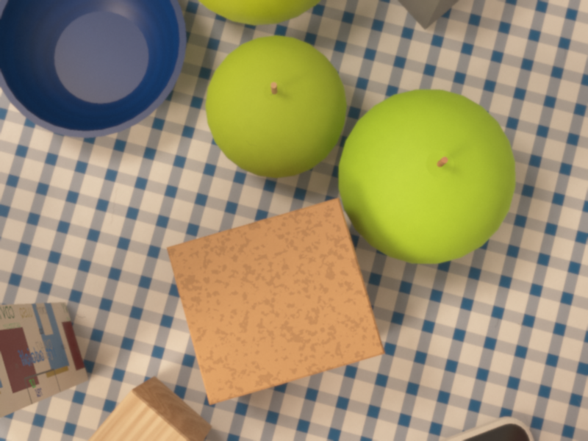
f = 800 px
> Depth estimate for pixel [565, 125], please.
389mm
> Ranking the bowl at pixel [90, 61] and the box at pixel [275, 300] by distance from the camera, which comes out farther?
the bowl
> How much distance separates the camera from pixel [401, 179]?
318mm
> What's the range from the camera to pixel [270, 60]?
335mm
> Tell me how far into the scene pixel [265, 210] sits, measured from the camera.
385mm
> i need the depth for pixel [486, 144]
322mm
> Need depth of pixel [417, 130] from the camera.
319mm
> Distance of the bowl at pixel [90, 61] relative to the box at pixel [275, 300]?
160mm
